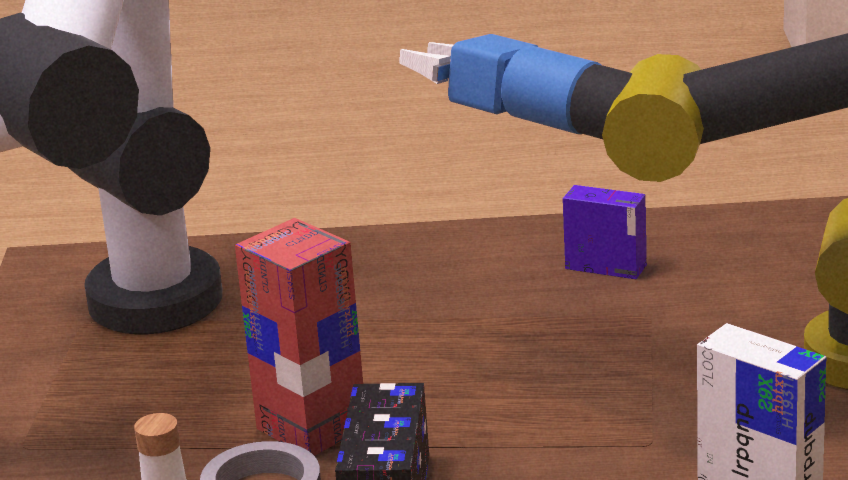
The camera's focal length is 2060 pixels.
| distance the box at (385,433) to the surface at (7,22) | 0.47 m. |
| the box at (385,433) camera depth | 1.71 m. |
| camera depth of the surface at (222,282) | 2.13 m. |
| estimated depth of the surface at (133,195) | 1.96 m. |
| est. distance the surface at (244,450) to the surface at (133,195) | 0.31 m. |
